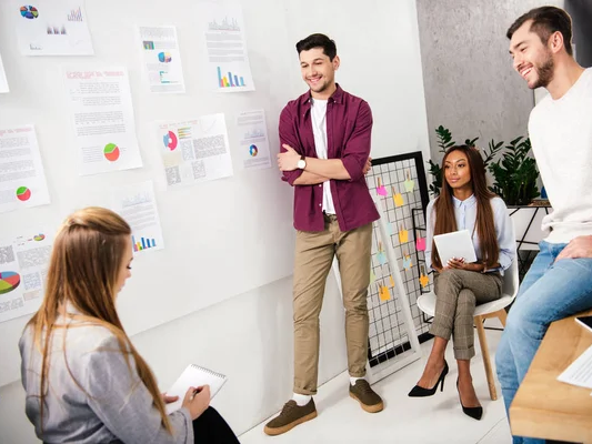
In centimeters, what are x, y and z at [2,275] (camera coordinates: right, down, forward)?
(-96, 18, 196)

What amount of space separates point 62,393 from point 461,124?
3.44m

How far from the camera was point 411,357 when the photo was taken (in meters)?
3.32

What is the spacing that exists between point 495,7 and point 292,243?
2163 mm

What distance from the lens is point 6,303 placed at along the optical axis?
197 centimetres

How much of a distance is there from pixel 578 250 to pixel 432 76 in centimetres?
264

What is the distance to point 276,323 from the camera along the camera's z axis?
9.64 feet

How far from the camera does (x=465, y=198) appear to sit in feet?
9.75

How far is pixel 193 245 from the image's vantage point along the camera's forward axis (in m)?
2.52

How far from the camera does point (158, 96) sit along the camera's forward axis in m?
2.39

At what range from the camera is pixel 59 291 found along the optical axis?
139cm

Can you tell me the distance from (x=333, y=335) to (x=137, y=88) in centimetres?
170

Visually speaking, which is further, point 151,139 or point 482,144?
point 482,144

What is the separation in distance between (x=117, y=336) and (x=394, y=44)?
273 cm

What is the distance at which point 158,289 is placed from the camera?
7.84ft

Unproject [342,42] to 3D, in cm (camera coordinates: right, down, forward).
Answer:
(26, -98, 322)

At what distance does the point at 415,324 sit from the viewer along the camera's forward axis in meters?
3.70

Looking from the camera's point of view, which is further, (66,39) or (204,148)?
(204,148)

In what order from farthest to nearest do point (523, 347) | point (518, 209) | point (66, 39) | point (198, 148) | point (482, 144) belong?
point (482, 144) → point (518, 209) → point (198, 148) → point (66, 39) → point (523, 347)

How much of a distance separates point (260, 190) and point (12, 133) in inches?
44.9

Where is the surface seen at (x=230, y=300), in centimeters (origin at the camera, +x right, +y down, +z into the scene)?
(-30, 36, 272)

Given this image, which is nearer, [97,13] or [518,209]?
[97,13]

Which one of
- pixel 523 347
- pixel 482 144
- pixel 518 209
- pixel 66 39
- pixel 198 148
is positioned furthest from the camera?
pixel 482 144
